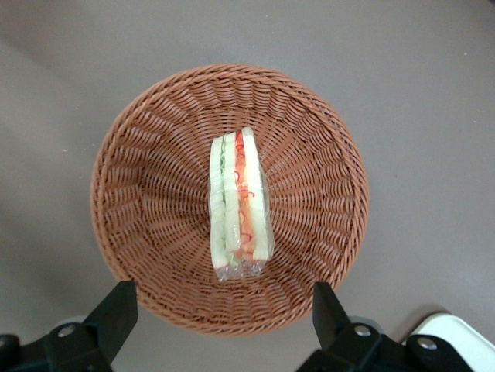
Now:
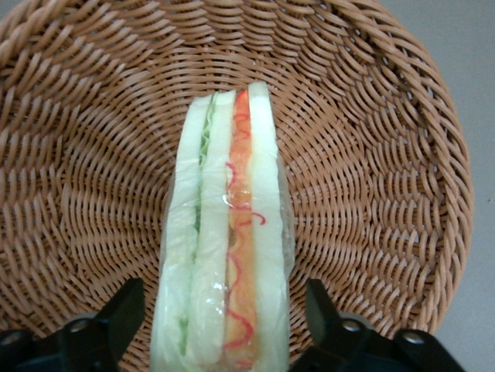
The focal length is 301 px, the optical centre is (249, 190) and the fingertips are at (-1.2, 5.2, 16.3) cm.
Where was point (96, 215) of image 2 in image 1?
[163, 209]
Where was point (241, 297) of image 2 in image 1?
[246, 226]
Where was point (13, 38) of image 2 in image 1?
[125, 123]
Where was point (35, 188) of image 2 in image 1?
[130, 197]
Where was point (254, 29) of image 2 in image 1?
[241, 98]
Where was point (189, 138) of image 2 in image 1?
[214, 160]
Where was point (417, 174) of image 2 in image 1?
[338, 166]
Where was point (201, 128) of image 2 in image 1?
[219, 154]
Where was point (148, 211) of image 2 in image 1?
[193, 204]
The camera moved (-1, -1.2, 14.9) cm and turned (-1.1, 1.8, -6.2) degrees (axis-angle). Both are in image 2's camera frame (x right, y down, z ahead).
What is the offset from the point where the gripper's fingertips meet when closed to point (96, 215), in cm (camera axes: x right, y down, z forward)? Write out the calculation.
Same point in image 1: (163, 209)
Lens distortion: small
Without the rotation = (163, 209) rotated by (1.1, -1.8, 6.2) degrees = (152, 193)
Shift in x = 152 - 96 = 56 px
Pixels from centre = 152 - 249 = -97 px
Depth = (focal length · move right - pixels from centre · move ahead) / shift = (301 · (-1) - (-97) · 14.9) / 56 = (-301 - (-1445.3)) / 56 = 1144.3 / 56 = 20.4 cm
Right of the camera = (x - centre x) · depth / focal length = (96 - 249) · 20.4 / 301 = -10.4 cm
Down from the camera = (y - centre y) · depth / focal length = (215 - 190) · 20.4 / 301 = 1.7 cm
Offset = (right, down, depth) - fingertips = (-10.4, 1.7, 20.4) - (-1.2, 5.2, 16.3) = (-9.2, -3.5, 4.1) cm
If I closed now, would that point be between the fingertips? no
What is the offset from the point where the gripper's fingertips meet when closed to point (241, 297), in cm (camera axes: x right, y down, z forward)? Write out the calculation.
Same point in image 1: (246, 226)
Lens distortion: small
Without the rotation = (246, 226) rotated by (1.1, -1.8, 6.2) degrees = (233, 219)
Shift in y = 219 - 297 = -78 px
Pixels from centre = 219 - 190 = 29 px
Depth = (focal length · move down - pixels from centre · move ahead) / shift = (301 · (-1.2) - 29 · 14.9) / (-78) = (-361.2 - 432.1) / (-78) = -793.3 / (-78) = 10.2 cm
Right of the camera = (x - centre x) · depth / focal length = (241 - 249) · 10.2 / 301 = -0.3 cm
Down from the camera = (y - centre y) · depth / focal length = (297 - 190) · 10.2 / 301 = 3.6 cm
Offset = (right, down, depth) - fingertips = (-0.3, 3.6, 10.2) - (-1.2, 5.2, 16.3) = (0.9, -1.6, -6.1) cm
If I closed now, would that point be between the fingertips? no
